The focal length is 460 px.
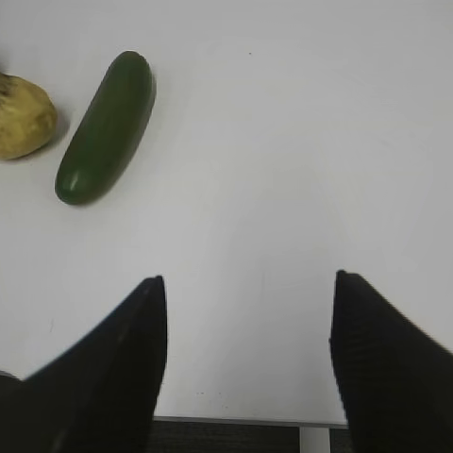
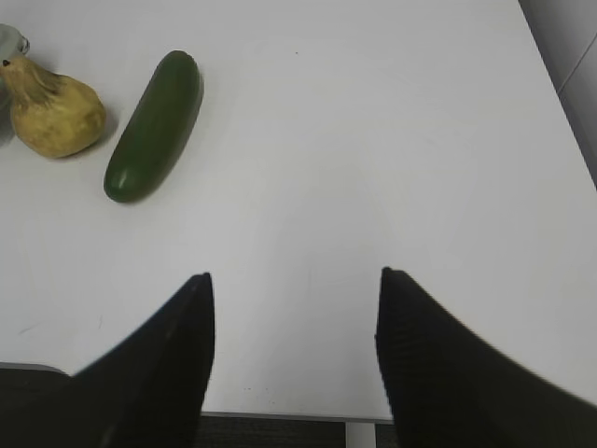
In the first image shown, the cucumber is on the left.
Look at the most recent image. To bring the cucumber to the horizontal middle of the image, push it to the right.
